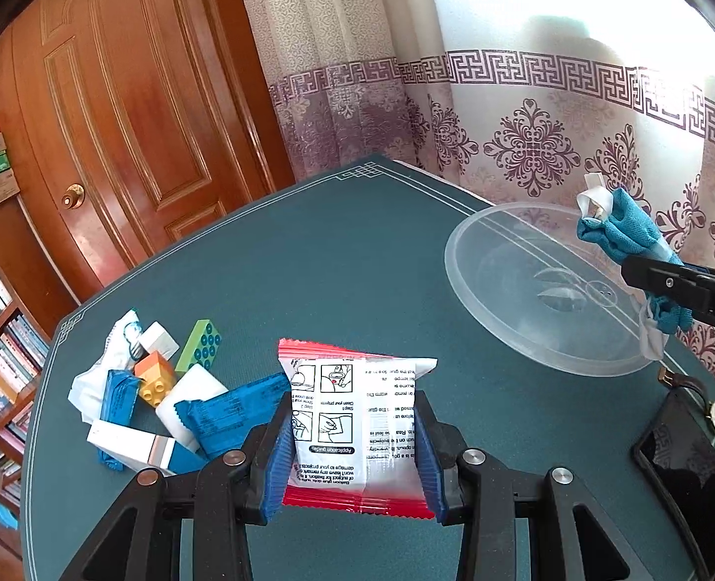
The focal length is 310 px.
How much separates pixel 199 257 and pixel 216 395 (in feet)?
0.958

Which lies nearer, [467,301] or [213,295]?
[467,301]

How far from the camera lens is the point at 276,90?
0.504 m

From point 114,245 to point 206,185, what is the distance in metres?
0.341

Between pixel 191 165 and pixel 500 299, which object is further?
pixel 191 165

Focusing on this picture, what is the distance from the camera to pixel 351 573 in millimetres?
117

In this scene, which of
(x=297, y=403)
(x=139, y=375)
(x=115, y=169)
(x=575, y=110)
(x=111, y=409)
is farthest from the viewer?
(x=115, y=169)

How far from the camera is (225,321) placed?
0.991 ft

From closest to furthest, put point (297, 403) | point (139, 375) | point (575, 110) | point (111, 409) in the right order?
point (297, 403), point (111, 409), point (139, 375), point (575, 110)

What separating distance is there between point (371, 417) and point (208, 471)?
0.057 meters

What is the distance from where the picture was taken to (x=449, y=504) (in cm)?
6.0

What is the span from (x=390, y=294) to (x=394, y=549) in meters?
0.212

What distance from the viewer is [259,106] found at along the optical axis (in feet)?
2.413

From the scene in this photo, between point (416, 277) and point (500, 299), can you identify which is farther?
point (416, 277)

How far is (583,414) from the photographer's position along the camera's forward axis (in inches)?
6.17

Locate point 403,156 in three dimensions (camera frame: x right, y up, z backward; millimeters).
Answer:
(94, 281, -588)

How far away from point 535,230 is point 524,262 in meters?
0.062

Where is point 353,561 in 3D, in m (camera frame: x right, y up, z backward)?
(-0.002, -0.154, -0.123)

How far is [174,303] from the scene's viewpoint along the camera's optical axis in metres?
0.348

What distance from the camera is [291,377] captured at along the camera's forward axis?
11.0 cm

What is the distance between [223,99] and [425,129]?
56.2 centimetres

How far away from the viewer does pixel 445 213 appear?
378mm

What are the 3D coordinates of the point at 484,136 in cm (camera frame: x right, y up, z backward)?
(17.1, 21.4, -35.3)
